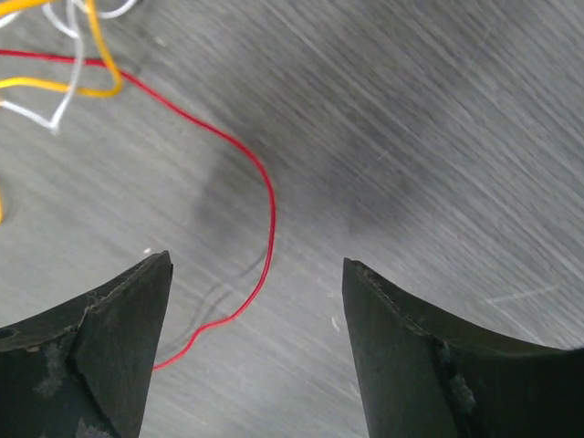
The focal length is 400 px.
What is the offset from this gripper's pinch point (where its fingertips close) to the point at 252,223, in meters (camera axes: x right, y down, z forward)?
(-0.003, -0.016, 0.020)

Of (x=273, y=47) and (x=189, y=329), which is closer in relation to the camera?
(x=273, y=47)

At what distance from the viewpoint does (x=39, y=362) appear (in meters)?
0.059

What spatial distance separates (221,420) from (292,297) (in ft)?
0.359

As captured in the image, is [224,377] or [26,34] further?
[224,377]

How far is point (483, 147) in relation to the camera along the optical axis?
0.147 metres

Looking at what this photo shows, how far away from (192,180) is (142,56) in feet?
0.164

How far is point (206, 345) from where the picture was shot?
0.678ft

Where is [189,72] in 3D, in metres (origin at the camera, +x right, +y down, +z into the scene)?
(-0.037, -0.053, 0.140)

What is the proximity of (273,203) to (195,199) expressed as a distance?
0.109 feet

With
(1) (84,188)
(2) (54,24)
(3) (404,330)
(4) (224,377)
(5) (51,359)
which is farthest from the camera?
(4) (224,377)

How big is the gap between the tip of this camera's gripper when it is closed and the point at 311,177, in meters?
0.041

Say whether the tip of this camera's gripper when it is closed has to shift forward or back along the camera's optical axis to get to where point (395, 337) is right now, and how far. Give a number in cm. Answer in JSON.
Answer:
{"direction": "back", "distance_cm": 5.8}

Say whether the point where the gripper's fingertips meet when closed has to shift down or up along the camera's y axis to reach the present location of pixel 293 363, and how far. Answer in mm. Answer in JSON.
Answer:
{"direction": "down", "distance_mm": 59}

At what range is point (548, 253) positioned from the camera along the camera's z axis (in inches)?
6.58

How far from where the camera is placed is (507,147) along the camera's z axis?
14.7cm

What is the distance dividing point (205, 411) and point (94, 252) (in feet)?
0.397

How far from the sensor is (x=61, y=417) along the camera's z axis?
0.067m

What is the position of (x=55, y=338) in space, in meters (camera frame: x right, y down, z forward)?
(-0.043, 0.022, 0.068)

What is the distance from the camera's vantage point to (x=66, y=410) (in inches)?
2.68

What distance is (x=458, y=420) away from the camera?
2.63 inches

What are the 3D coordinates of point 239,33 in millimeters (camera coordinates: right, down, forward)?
(-18, -63, 132)

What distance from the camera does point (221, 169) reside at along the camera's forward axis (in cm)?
15.7

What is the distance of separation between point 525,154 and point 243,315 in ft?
0.451

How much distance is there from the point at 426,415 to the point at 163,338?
164 millimetres

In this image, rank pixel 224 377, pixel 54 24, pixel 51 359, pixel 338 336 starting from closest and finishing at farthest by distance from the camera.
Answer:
pixel 51 359 → pixel 54 24 → pixel 338 336 → pixel 224 377

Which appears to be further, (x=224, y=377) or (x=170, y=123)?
(x=224, y=377)
